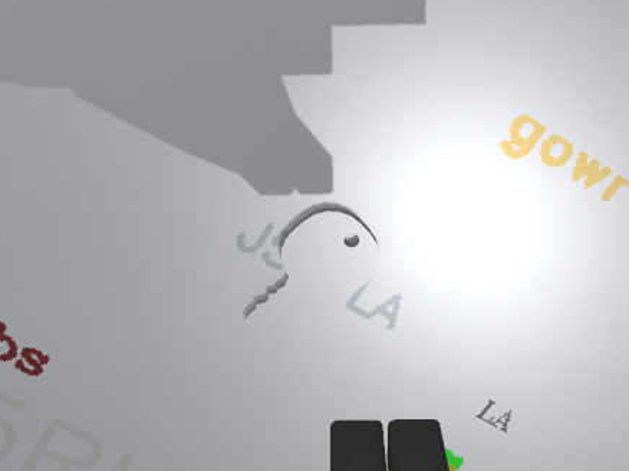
| the spot at pixel (x=129, y=402) horizontal side vs hand | Left. |
| the key located at (x=320, y=262) z distance from camera | 171 mm. |
| the spot at pixel (x=134, y=332) vs the spot at pixel (x=328, y=168) closer to fingers | The spot at pixel (x=328, y=168). |
| fingertip-to-key located at (x=320, y=262) lateral offset | Left: 12 mm. |
| forward distance from fingertips along the tool axis to the spot at pixel (x=129, y=402) | 64 mm. |
